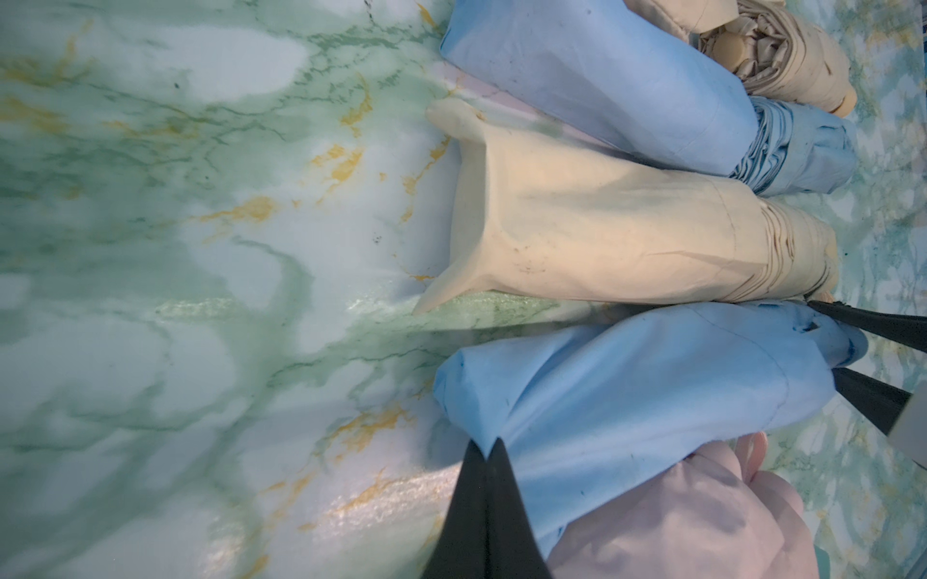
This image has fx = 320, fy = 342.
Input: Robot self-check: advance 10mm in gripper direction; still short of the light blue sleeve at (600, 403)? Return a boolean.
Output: true
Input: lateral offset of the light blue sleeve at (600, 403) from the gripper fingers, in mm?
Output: Something like 46mm to the right.
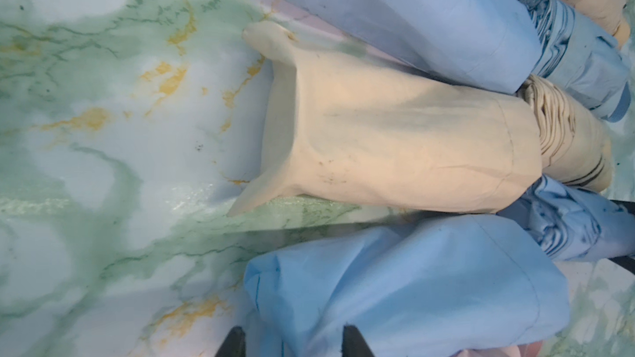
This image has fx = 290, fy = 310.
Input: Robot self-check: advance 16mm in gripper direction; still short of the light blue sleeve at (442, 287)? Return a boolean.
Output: true
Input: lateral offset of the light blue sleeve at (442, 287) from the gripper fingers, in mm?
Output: Something like 68mm to the right.
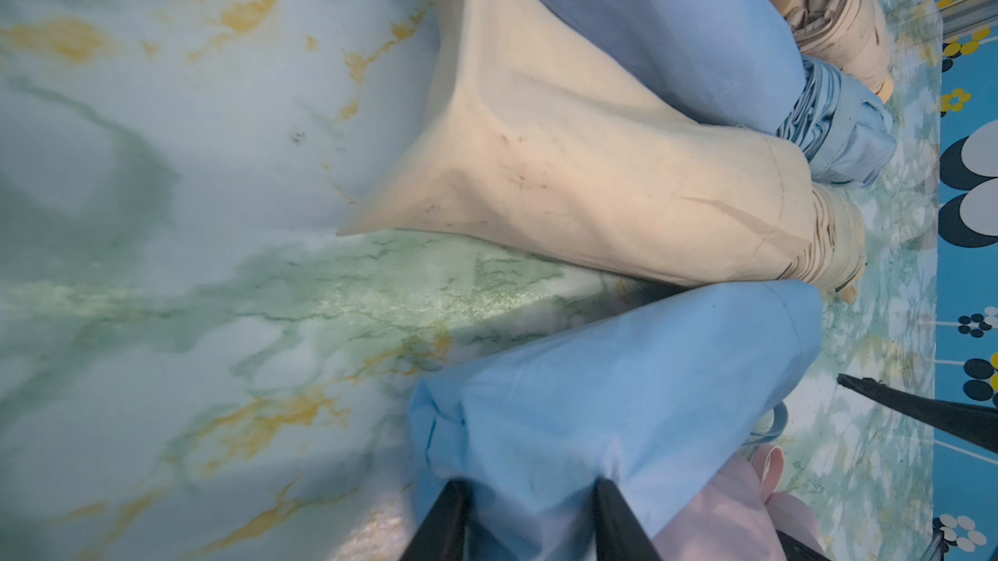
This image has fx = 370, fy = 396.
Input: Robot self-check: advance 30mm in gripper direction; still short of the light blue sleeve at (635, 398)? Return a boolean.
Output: false
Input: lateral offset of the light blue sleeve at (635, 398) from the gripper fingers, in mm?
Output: Something like 31mm to the right.
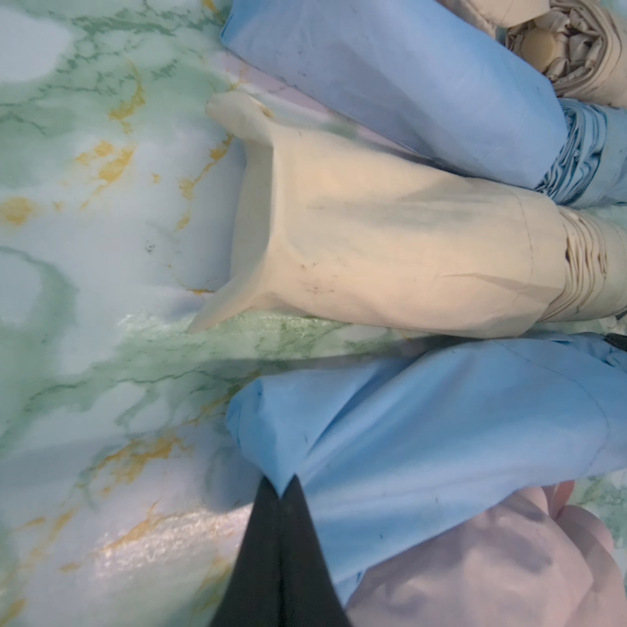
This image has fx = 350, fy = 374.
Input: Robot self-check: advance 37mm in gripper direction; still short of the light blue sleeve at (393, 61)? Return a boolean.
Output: true
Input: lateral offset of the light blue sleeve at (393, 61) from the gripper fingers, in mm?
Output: Something like 41mm to the right.
